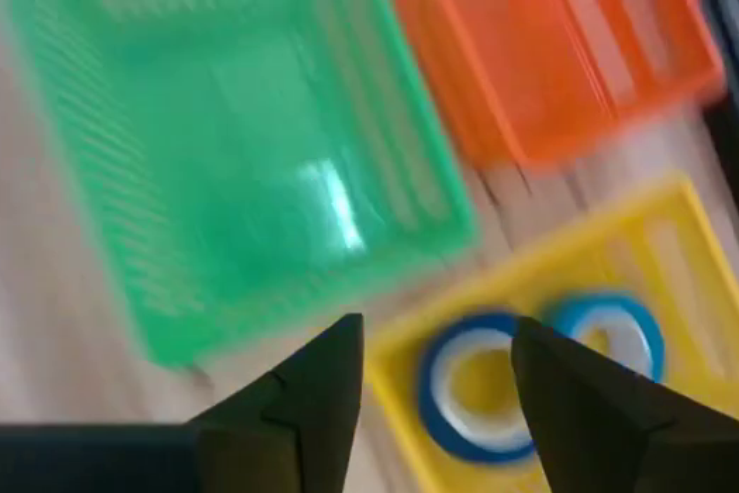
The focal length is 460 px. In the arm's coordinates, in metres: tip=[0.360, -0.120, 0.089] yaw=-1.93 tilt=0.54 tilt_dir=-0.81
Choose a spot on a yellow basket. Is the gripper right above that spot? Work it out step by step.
Yellow basket: at (677, 241)
Going straight down, the gripper lands at: (363, 324)
Error right in the picture ≈ 0.131 m
Error up in the picture ≈ 0.036 m
Picture right, in the arm's axes = (cos(yaw), sin(yaw)) = (cos(-1.93), sin(-1.93)) = (-0.352, -0.936)
Picture up, in the arm's axes = (-sin(yaw), cos(yaw)) = (0.936, -0.352)
Move = error right × picture right + error up × picture up = 0.131 × (-0.352, -0.936) + 0.036 × (0.936, -0.352) = (-0.012, -0.135) m
New position = tip + move = (0.360, -0.120) + (-0.012, -0.135) = (0.348, -0.255) m
Distance to move = √((-0.012)² + (-0.135)²) = 0.136 m
Lined up (within 0.02 m)? 0.136 ≥ 0.02, so no
